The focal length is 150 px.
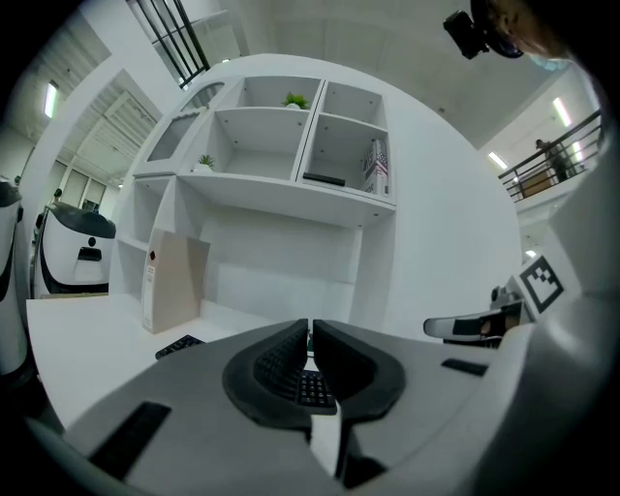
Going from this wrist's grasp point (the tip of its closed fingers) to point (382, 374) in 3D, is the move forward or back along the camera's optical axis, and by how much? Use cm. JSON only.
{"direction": "back", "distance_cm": 7.0}

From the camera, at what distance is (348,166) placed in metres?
0.63

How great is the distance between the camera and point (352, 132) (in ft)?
1.48

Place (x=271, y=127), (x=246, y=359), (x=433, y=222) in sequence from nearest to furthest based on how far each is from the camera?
(x=246, y=359), (x=271, y=127), (x=433, y=222)

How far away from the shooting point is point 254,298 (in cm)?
59.4

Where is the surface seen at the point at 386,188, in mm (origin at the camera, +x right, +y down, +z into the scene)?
(231, -180, 394)

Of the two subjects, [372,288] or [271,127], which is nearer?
[372,288]

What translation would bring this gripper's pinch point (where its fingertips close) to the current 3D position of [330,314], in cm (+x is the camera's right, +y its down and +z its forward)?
(8.4, 23.0, 47.7)

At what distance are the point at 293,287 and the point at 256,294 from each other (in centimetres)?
16.5

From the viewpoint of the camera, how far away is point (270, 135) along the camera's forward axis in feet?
1.75

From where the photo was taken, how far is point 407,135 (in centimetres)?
63.5

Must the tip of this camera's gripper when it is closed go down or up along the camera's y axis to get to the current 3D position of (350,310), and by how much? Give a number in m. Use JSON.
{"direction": "down", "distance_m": 0.209}

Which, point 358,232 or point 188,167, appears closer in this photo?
point 188,167

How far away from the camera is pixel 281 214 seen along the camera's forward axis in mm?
638

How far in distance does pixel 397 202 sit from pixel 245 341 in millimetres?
453

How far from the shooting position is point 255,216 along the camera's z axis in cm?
63.7

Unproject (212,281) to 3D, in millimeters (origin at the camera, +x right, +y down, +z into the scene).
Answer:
(-449, 156, 600)

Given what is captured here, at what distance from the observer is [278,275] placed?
608mm

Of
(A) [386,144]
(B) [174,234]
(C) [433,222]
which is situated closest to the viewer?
(B) [174,234]

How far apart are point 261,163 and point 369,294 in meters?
0.73

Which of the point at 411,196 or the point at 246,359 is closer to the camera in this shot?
the point at 246,359

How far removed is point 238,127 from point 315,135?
34.9 centimetres

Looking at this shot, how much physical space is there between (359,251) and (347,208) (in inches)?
9.83

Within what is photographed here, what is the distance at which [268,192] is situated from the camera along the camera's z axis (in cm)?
41.9

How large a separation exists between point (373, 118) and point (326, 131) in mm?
348

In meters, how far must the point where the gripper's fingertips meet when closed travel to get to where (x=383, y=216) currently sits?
0.41

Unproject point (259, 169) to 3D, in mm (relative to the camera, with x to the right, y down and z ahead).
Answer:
(-238, -376, 627)
